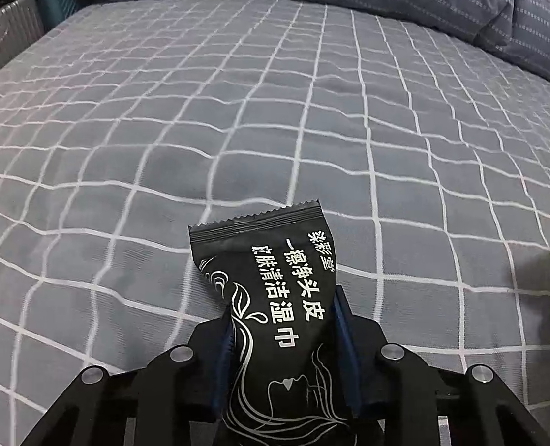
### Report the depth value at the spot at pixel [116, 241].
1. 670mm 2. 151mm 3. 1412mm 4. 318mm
2

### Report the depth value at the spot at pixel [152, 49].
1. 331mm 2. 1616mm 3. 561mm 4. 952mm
1

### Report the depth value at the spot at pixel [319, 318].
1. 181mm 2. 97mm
2

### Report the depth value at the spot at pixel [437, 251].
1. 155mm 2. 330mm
1

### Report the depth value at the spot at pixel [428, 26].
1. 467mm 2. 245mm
1

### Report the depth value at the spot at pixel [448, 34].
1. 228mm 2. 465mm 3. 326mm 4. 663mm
2

